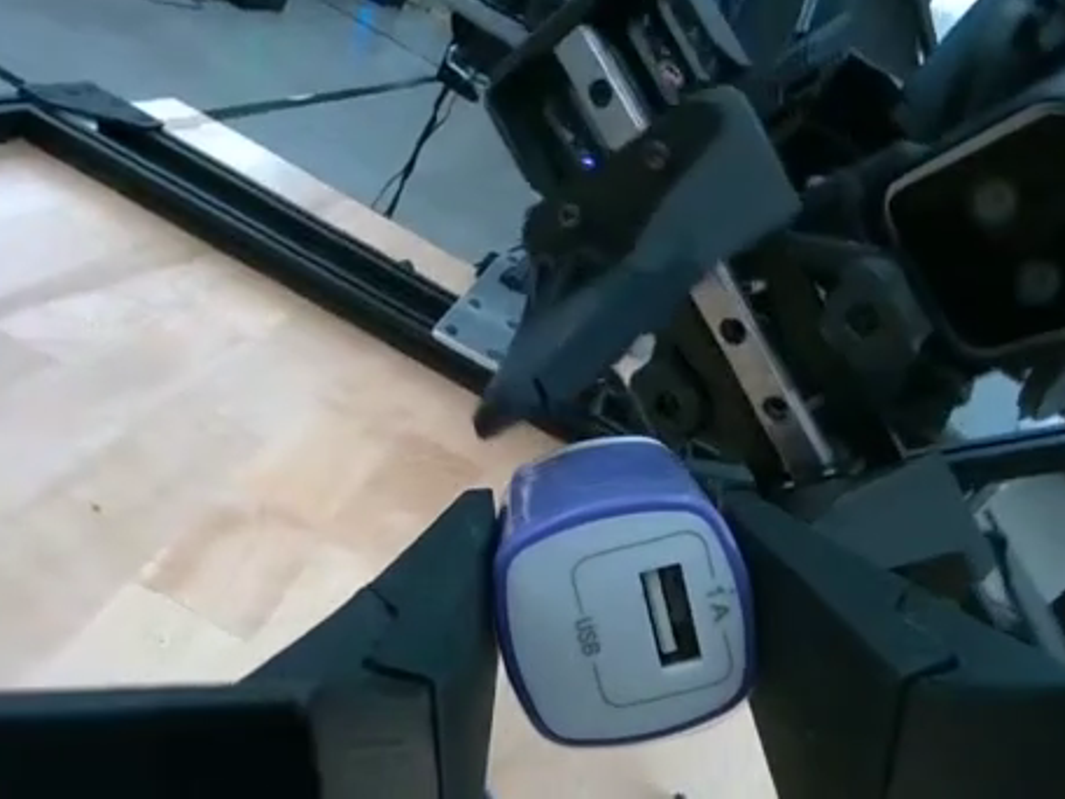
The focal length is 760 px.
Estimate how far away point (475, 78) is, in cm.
93.2
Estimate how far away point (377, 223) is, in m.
0.595
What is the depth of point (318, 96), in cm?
342.8
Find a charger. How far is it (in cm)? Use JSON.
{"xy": [622, 589], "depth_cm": 8.3}
